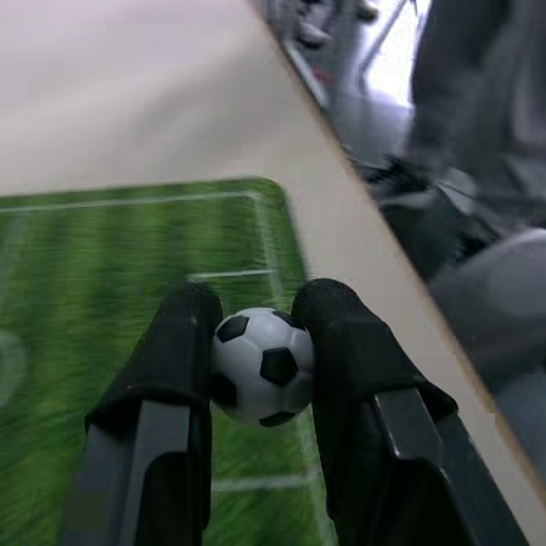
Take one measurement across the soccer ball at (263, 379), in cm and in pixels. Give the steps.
Physical size: about 2.1 cm
Opposite edges: (263, 308), (263, 425)
Size in pixels = 425 - 308 = 117 px
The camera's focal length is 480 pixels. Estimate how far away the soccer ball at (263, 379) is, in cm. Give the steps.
Distance from the camera = focal length * physical size / size in pixels = 480 * 2.1 / 117 = 8.6 cm
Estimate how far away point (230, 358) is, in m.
0.083
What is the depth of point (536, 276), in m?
0.323
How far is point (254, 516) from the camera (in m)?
0.122
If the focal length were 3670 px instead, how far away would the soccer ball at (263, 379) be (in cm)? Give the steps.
Distance from the camera = focal length * physical size / size in pixels = 3670 * 2.1 / 117 = 65.9 cm
